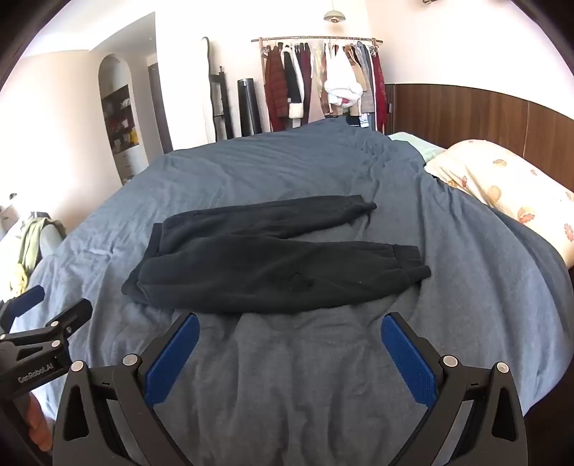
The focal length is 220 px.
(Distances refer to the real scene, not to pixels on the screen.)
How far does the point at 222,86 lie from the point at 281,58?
0.671 metres

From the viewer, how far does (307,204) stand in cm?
54.1

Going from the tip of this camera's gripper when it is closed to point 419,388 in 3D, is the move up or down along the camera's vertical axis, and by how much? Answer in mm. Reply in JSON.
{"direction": "down", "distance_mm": 18}

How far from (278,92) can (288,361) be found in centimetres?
168.6

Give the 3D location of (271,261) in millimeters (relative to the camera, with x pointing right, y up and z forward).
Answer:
(-31, -23, 365)

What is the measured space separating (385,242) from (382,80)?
161.6 cm

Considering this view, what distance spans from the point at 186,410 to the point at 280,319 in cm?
17.6

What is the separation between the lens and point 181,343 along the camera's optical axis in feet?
0.276

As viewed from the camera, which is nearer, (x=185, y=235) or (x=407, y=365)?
(x=407, y=365)

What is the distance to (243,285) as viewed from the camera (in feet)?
1.096

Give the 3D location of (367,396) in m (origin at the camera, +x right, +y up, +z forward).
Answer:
(0.084, -0.164, 0.191)

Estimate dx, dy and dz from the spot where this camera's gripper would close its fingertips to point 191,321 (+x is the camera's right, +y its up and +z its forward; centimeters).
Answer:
(-5.0, 0.0, -3.2)

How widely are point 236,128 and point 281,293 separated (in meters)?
1.980

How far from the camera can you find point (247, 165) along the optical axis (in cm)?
89.2

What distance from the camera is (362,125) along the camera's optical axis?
1.492 metres

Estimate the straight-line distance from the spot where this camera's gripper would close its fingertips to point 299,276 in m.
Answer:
0.209

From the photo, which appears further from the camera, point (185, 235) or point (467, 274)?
point (185, 235)

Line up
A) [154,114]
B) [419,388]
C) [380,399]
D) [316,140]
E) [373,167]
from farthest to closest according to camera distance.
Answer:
1. [154,114]
2. [316,140]
3. [373,167]
4. [380,399]
5. [419,388]

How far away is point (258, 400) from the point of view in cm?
19.4

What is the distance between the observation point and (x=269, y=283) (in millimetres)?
330

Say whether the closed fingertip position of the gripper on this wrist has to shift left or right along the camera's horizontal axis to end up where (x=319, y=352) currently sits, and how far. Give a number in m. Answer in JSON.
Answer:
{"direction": "right", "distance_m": 0.033}

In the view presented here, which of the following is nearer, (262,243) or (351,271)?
(351,271)

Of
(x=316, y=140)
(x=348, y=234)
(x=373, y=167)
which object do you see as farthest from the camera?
(x=316, y=140)

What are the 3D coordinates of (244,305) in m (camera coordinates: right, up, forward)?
(-0.066, -0.082, 0.300)

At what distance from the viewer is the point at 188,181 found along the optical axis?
822 mm

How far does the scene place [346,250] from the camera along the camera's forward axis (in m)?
0.367

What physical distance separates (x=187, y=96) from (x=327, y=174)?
1.800m
